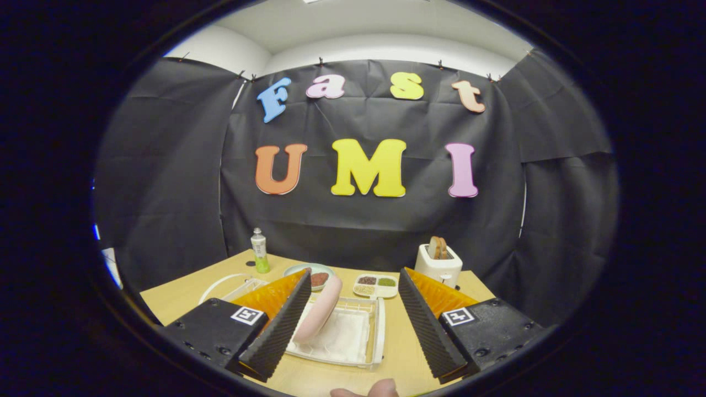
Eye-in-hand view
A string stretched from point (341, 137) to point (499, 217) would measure 0.907 meters.
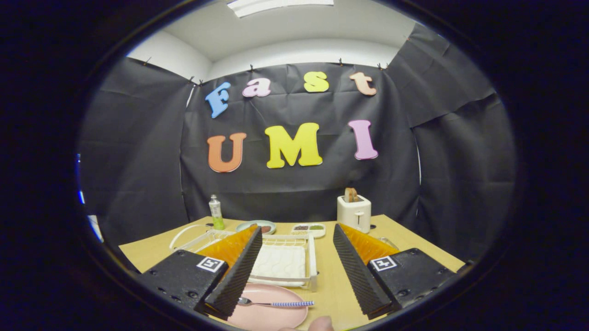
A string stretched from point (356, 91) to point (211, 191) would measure 1.314 meters.
